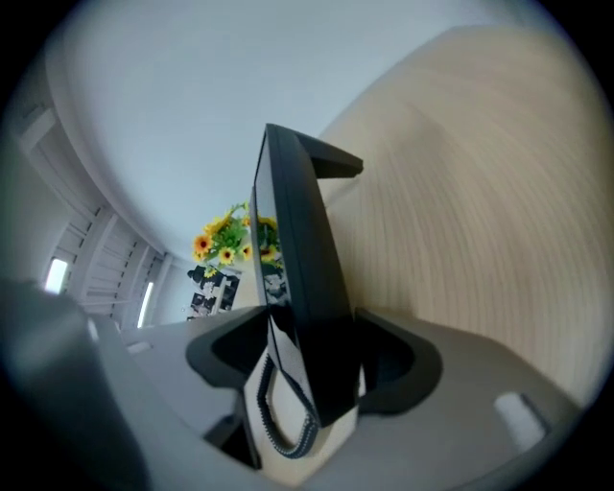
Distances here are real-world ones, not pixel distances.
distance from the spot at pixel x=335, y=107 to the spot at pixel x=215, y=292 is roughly 6.0 feet
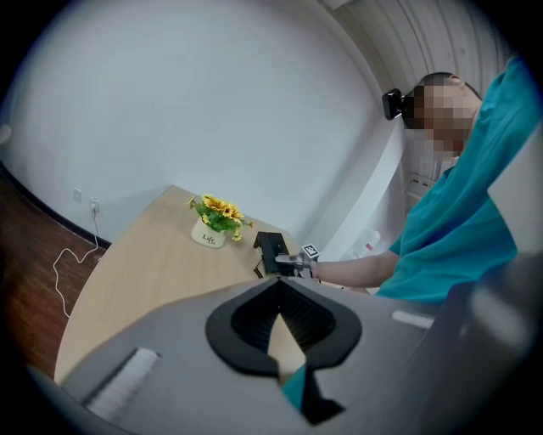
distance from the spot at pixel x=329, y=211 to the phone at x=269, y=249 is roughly 3.2 feet
